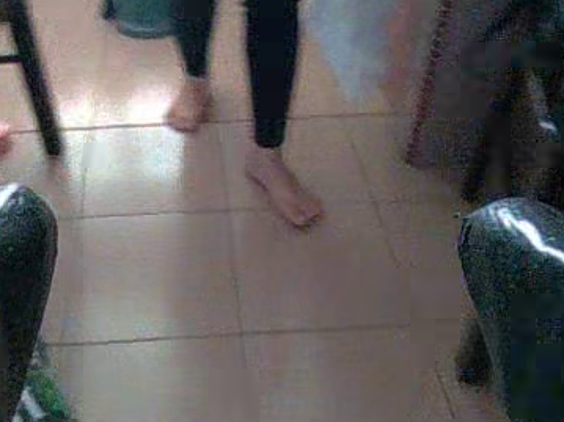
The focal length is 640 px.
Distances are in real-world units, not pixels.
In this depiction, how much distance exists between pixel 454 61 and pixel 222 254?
19.59 inches

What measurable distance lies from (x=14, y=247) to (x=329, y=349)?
0.870m

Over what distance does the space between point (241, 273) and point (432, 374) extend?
0.312 meters

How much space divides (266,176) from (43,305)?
101.0 centimetres

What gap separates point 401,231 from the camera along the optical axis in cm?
106.8

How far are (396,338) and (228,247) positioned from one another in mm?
295

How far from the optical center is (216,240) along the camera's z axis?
3.422ft

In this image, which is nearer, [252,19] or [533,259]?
[533,259]

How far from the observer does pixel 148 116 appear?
1.272 meters

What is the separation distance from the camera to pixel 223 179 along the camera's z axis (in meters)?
1.145

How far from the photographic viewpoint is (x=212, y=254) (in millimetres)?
1022

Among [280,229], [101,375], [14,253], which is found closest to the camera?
[14,253]

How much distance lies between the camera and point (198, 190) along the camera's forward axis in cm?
112.3

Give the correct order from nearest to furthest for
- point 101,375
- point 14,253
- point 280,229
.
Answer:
1. point 14,253
2. point 101,375
3. point 280,229

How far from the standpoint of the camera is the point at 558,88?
0.719 meters

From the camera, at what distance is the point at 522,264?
0.085 m

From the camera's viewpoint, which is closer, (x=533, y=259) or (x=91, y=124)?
(x=533, y=259)

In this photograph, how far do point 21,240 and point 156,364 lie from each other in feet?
2.785

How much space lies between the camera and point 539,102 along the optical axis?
70.7cm

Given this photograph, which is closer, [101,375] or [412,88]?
[101,375]

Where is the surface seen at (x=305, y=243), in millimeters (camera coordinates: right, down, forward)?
(37, 53, 1045)

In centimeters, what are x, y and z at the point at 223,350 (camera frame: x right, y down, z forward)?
(-8.4, 20.0, 91.2)

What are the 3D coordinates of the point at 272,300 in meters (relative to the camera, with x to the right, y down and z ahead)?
(-0.015, 0.135, 0.971)
